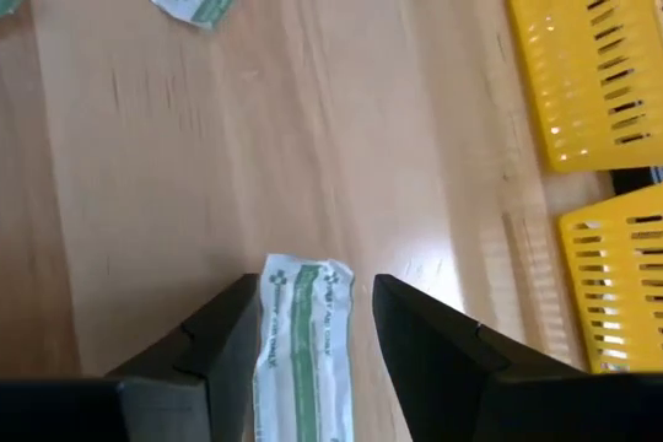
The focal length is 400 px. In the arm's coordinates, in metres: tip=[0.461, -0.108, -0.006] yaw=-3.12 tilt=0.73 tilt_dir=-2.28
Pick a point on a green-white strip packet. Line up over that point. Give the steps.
Green-white strip packet: at (301, 338)
Spot straight below the gripper: (319, 289)
Error right in the image ≈ -0.006 m
Error up in the image ≈ -0.013 m
Image right, in the arm's axes = (cos(yaw), sin(yaw)) = (cos(-3.12), sin(-3.12)) = (-1.000, -0.022)
Image up, in the arm's axes = (-sin(yaw), cos(yaw)) = (0.022, -1.000)
Move = error right × image right + error up × image up = -0.006 × (-1.000, -0.022) + (-0.013) × (0.022, -1.000) = (0.006, 0.013) m
New position = tip + move = (0.461, -0.108) + (0.006, 0.013) = (0.467, -0.095) m
Distance to move = √(0.006² + 0.013²) = 0.014 m
Lined up already (within 0.02 m)? 0.014 < 0.02, so yes
